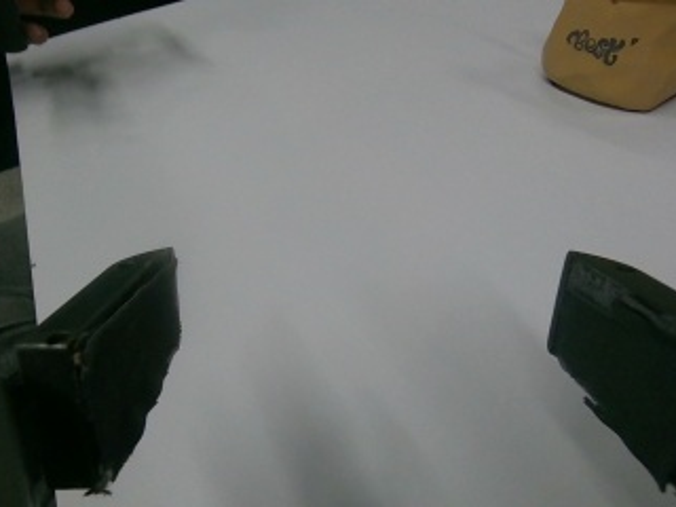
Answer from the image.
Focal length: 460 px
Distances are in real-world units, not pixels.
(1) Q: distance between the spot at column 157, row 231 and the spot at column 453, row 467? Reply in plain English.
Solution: 18.0 cm or so.
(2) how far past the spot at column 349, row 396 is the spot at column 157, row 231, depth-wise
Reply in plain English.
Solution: The gap is 7.7 cm.
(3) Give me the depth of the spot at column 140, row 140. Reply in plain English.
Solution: Roughly 31.1 cm.
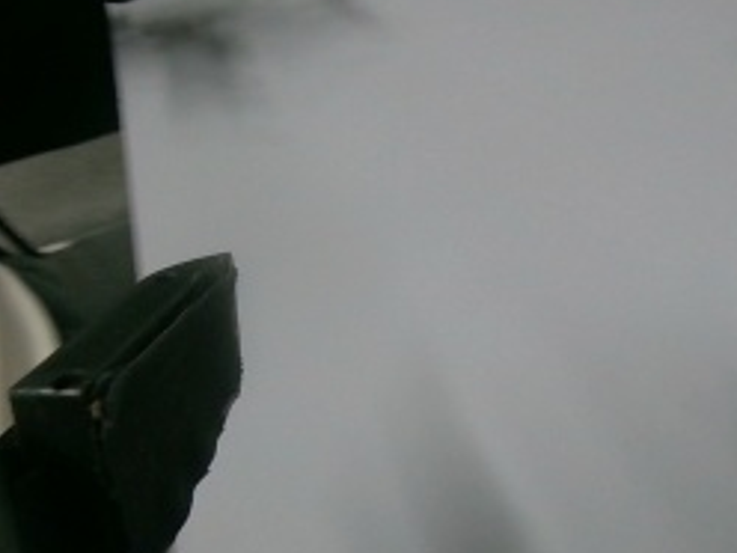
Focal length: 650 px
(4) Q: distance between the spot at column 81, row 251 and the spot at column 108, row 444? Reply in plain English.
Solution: 33.2 cm or so.
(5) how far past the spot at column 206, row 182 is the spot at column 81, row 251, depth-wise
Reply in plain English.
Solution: The gap is 5.7 cm.
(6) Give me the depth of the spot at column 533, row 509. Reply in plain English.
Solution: Roughly 16.5 cm.
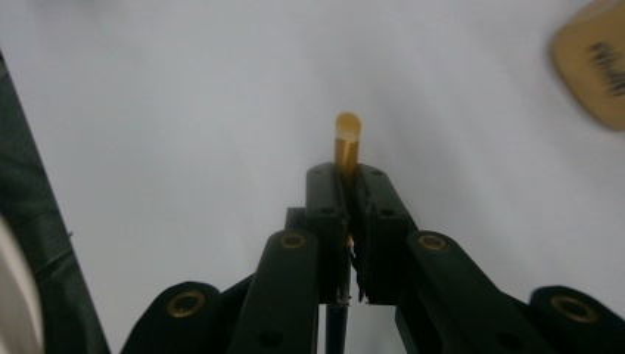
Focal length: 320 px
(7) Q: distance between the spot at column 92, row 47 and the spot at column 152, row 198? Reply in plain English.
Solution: 11.3 cm or so.
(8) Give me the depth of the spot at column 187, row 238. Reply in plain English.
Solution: Roughly 18.9 cm.
